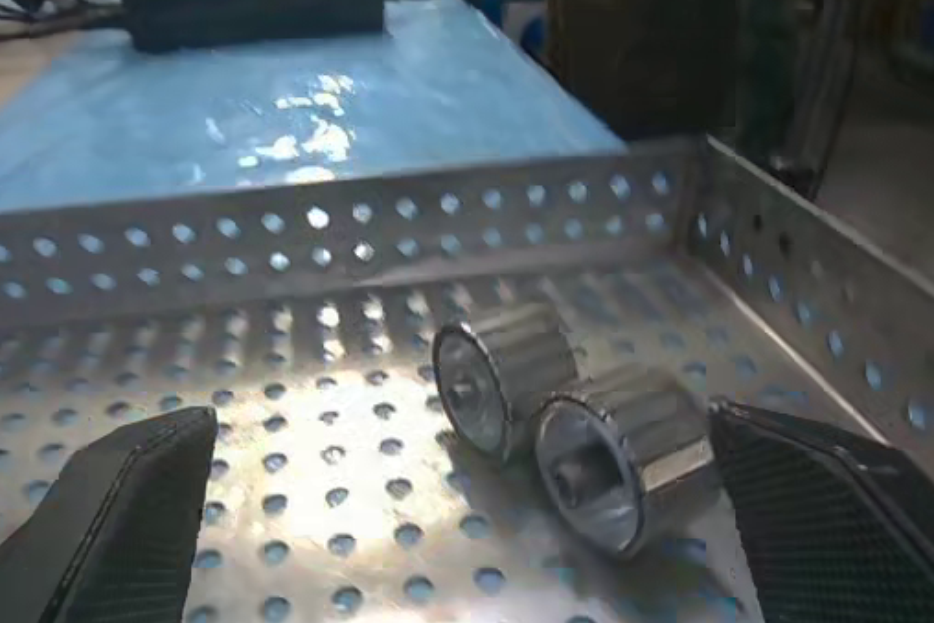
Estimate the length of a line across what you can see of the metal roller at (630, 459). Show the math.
Real size ≈ 3.4 cm
Edge pixels: (591, 381), (665, 529)
Apparent size = √((665 − 591)² + (529 − 381)²) = 165 px
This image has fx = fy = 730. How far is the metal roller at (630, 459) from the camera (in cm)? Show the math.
Depth = focal length × real size / apparent size = 730 × 3.4 / 165 = 15.0 cm
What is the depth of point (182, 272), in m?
0.24
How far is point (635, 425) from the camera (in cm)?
14.5
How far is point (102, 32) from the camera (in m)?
0.67
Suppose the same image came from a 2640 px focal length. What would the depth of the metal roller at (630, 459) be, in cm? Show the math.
Depth = focal length × real size / apparent size = 2640 × 3.4 / 165 = 54.4 cm
